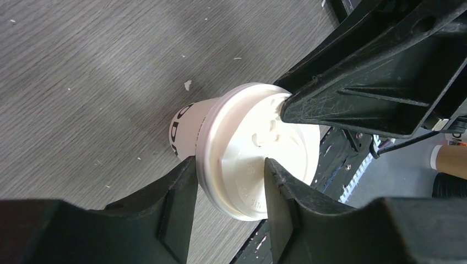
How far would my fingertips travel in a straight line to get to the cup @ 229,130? 2.7 centimetres.
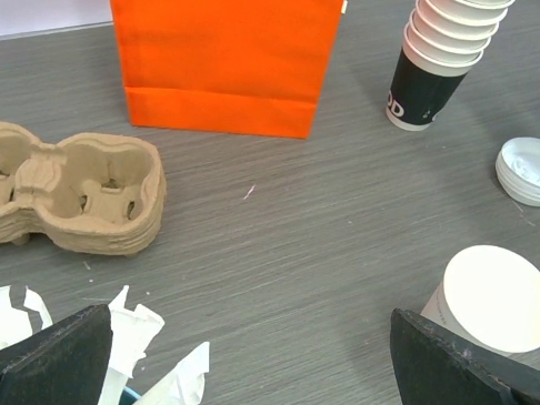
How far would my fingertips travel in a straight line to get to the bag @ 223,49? 39.6 centimetres.
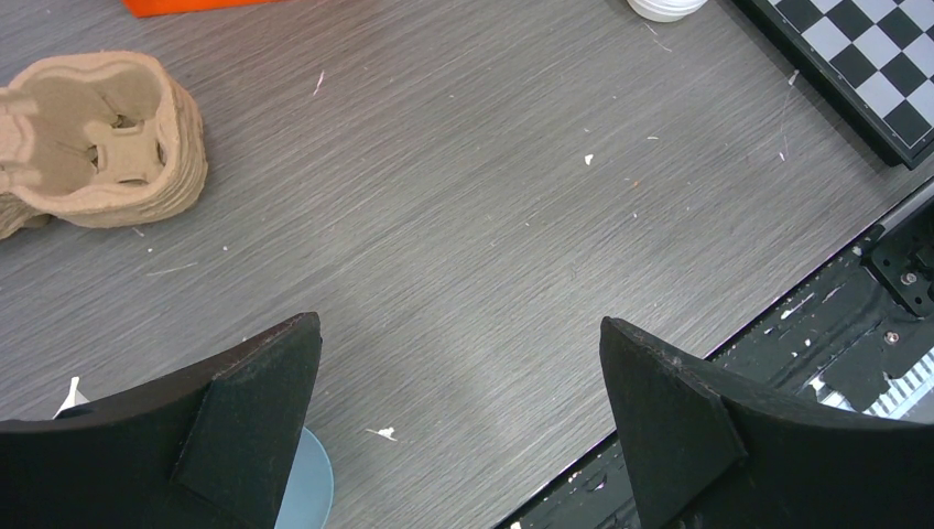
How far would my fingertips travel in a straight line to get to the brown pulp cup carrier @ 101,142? 33.7 centimetres.
